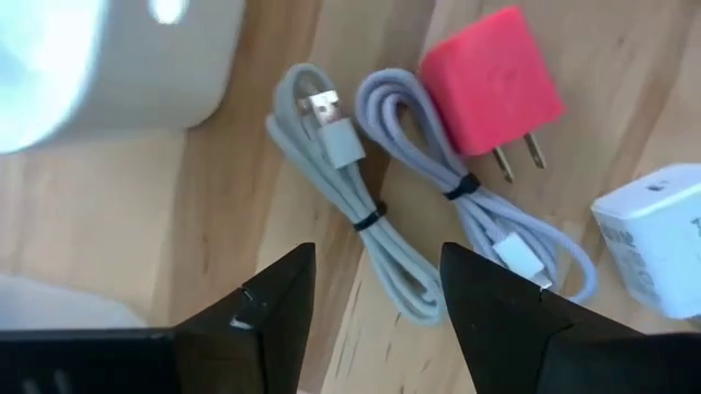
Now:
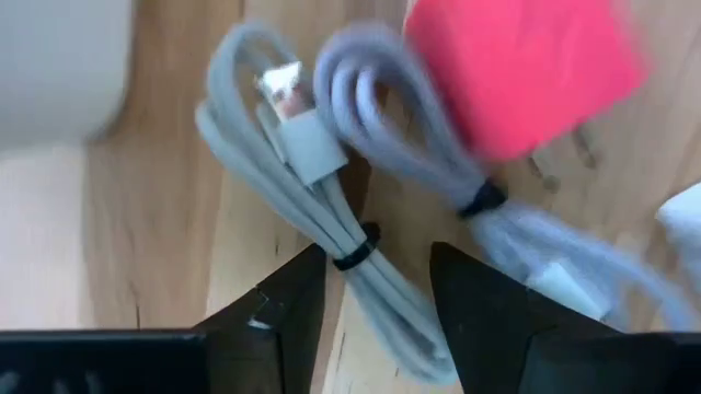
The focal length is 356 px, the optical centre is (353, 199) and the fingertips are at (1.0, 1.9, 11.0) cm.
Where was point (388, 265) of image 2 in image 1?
[392, 229]
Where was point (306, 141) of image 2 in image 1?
[337, 140]
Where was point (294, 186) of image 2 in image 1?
[327, 170]
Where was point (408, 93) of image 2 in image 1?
[418, 112]
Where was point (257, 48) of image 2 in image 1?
[309, 81]
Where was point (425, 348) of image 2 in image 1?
[420, 292]
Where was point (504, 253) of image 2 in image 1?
[479, 226]
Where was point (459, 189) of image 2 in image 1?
[448, 179]
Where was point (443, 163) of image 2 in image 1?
[438, 160]
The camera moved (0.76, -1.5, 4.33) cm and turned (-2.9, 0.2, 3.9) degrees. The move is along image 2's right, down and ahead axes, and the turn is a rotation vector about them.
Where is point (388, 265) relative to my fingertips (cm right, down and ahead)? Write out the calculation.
Match in image 1: (392, 229)
Lens distortion: small
With the camera's turn undone = (392, 229) rotated by (2.9, -0.2, -3.9) degrees = (392, 208)
Shift in y = 208 − 265 = -57 px
Pixels from centre = 208 − 199 = 9 px
Depth = (focal length × move down − pixels from centre × move ahead) ÷ shift = (356 × (-1.5) − 9 × 4.33) ÷ (-57) = (-534 − 38.97) ÷ (-57) = -572.97 ÷ (-57) = 10.1 cm
Right of the camera = (x − centre x) × depth ÷ focal length = (388 − 353) × 10.1 ÷ 356 = 1.0 cm
Down from the camera = (y − centre y) × depth ÷ focal length = (265 − 199) × 10.1 ÷ 356 = 1.9 cm
From the fingertips = (right, down, depth) − fingertips = (1.0, 1.9, 10.1) − (1.0, 1.9, 11.0) = (0.0, 0.0, -0.9) cm
Is that point where the fingertips would close? yes
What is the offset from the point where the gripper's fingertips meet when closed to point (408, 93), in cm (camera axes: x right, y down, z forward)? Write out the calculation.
Match in image 1: (418, 112)
Lens distortion: small
With the camera's turn undone = (418, 112) rotated by (2.9, -0.2, -3.9) degrees = (411, 88)
Shift in y = 88 − 93 = -5 px, too small to triangulate
Estimated depth ≈ 9.3 cm
Right of the camera = (x − centre x) × depth ÷ focal length = (408 − 353) × 9.3 ÷ 356 = 1.4 cm
Down from the camera = (y − centre y) × depth ÷ focal length = (93 − 199) × 9.3 ÷ 356 = -2.8 cm
From the fingertips = (right, down, depth) − fingertips = (1.4, -2.8, 9.3) − (1.0, 1.9, 11.0) = (0.4, -4.7, -1.7) cm
Is that point where the fingertips would close? no
